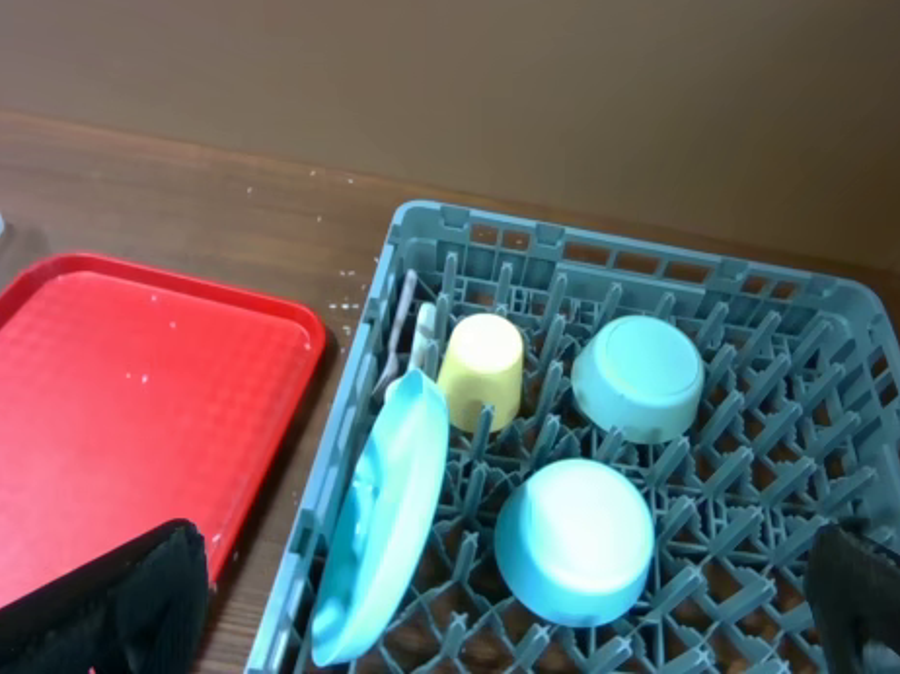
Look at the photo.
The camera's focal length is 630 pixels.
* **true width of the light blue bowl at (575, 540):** 108 mm
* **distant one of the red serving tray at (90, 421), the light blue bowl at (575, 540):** the red serving tray
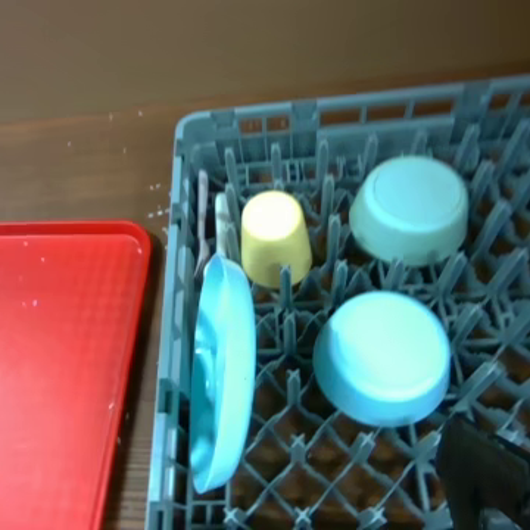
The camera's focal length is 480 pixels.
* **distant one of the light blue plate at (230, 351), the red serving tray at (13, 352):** the red serving tray
